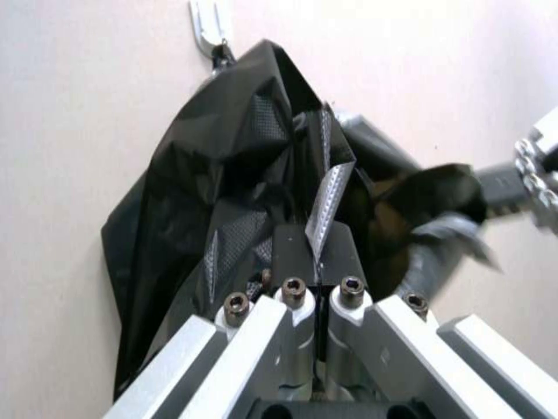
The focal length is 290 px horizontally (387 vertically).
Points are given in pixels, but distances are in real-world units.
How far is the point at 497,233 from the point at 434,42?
1.036 feet

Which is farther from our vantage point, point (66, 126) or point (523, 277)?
point (523, 277)

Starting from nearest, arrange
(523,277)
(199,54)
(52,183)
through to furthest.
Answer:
(52,183) < (199,54) < (523,277)

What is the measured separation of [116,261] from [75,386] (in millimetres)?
95

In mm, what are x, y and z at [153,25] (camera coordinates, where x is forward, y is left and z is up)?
(306, 138, 152)

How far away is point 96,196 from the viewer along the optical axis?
27.3 centimetres

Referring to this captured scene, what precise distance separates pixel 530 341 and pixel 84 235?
822 millimetres

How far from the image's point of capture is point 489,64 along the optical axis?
0.60 m

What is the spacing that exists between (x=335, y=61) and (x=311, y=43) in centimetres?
4.3

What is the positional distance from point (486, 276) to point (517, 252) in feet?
0.41

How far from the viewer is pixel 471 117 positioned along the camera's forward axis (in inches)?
21.93

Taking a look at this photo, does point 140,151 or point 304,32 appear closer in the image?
point 140,151

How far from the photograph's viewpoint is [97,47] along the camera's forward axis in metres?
0.28

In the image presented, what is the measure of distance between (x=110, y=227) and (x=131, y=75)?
0.404 ft

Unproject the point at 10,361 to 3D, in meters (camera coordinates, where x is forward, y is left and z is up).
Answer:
(0.239, 0.230, -0.095)

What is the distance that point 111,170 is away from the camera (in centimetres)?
28.0

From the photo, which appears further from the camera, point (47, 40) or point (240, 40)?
point (240, 40)

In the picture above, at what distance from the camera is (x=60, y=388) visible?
0.825ft

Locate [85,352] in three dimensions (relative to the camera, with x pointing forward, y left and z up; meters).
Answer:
(0.261, 0.182, -0.098)

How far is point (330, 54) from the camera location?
0.41m

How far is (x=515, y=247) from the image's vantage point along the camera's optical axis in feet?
1.97

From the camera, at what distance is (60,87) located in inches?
10.49

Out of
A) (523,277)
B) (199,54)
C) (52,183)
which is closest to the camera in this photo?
(52,183)
